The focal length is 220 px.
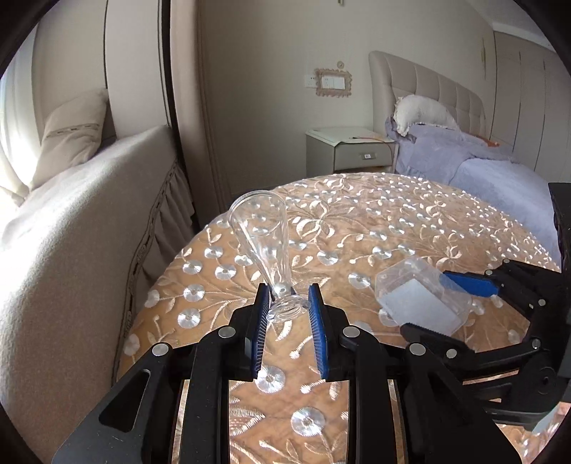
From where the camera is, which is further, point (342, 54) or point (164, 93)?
point (342, 54)

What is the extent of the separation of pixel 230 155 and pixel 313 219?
1.105m

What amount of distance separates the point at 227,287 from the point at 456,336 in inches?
9.82

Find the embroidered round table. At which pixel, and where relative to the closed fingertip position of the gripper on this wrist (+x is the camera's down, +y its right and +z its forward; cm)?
(410, 221), offset (-6.2, 19.8, 18.0)

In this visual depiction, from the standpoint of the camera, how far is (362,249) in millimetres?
265

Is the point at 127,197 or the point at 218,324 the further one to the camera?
the point at 127,197

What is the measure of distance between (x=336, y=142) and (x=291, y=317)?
3.642 ft

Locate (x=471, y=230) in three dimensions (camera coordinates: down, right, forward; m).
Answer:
(-0.014, 0.328, 0.286)

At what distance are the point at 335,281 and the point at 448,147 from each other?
1162mm

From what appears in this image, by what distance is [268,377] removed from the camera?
0.151 meters

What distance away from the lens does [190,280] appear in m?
0.232

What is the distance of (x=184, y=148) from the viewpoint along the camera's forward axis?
27.64 inches

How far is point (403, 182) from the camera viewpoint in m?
0.426

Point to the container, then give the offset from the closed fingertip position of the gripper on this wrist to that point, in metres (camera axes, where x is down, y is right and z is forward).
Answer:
(419, 298), offset (0.022, 0.127, 0.046)

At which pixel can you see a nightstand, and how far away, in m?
(348, 148), 1.069 m

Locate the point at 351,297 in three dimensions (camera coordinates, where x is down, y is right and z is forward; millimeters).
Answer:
(59, 66, 210)

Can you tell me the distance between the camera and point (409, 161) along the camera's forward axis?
1.100 metres

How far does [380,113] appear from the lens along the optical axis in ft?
4.009

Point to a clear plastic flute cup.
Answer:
(262,239)

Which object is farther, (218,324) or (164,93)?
(164,93)

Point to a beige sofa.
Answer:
(71, 232)

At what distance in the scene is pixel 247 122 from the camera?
1.156 meters
